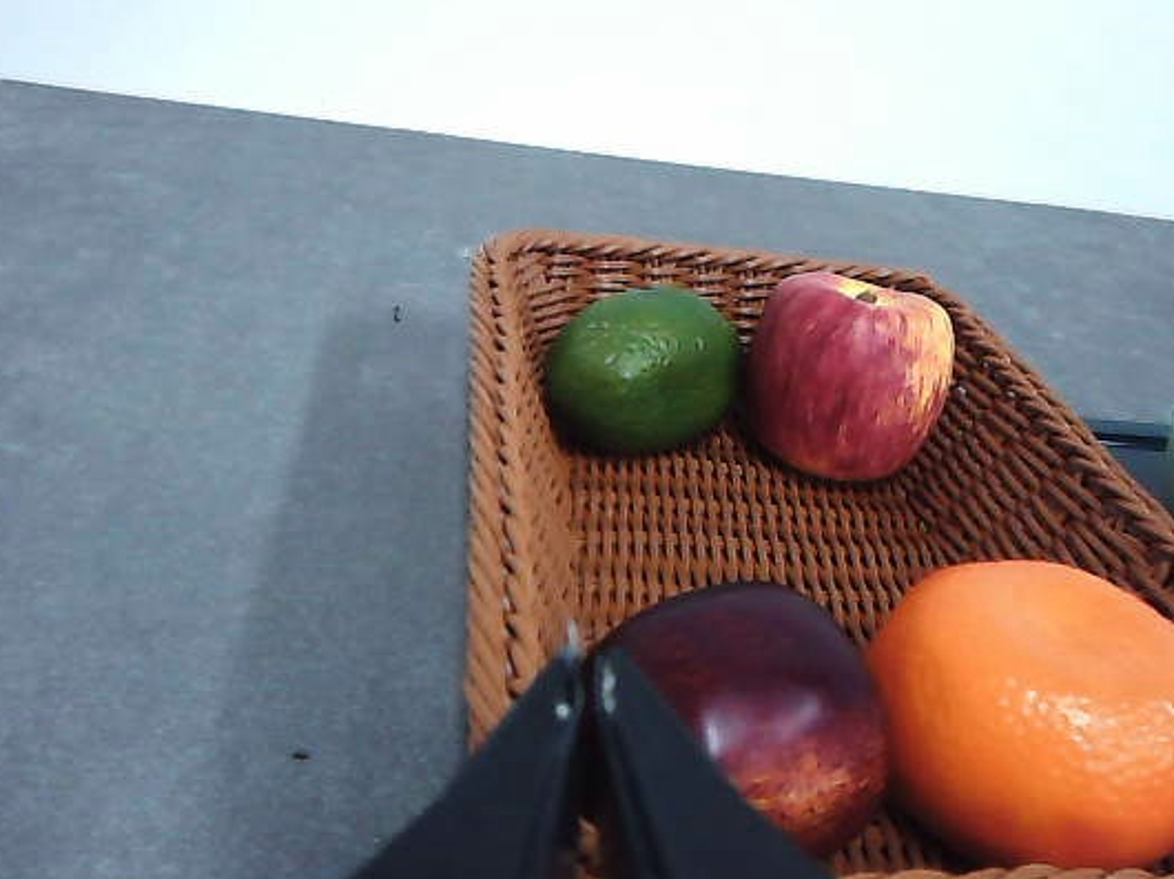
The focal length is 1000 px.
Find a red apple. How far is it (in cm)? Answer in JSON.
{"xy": [851, 355], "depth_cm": 33.3}
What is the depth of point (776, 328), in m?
0.35
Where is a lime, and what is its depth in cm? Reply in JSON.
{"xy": [645, 359], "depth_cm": 33.6}
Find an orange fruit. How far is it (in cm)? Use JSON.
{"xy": [1053, 714], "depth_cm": 20.9}
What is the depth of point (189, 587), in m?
0.30
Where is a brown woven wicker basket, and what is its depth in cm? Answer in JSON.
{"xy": [581, 536], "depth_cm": 32.4}
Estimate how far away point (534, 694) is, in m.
0.11
